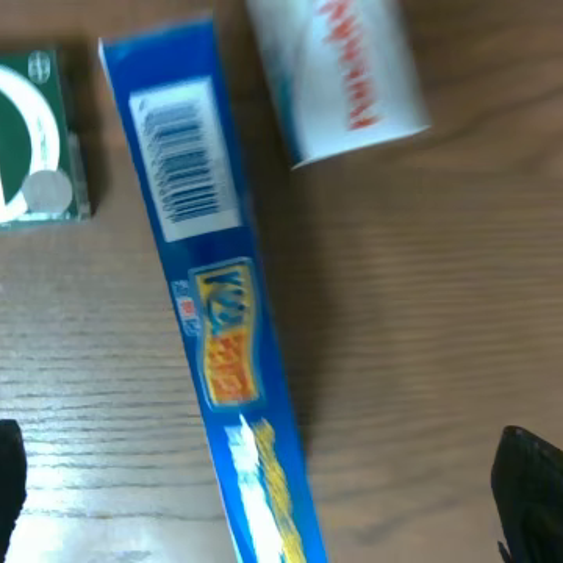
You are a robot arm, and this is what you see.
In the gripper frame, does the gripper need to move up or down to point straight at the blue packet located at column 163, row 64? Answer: Up.
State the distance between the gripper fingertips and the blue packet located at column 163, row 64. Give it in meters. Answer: 0.089 meters.
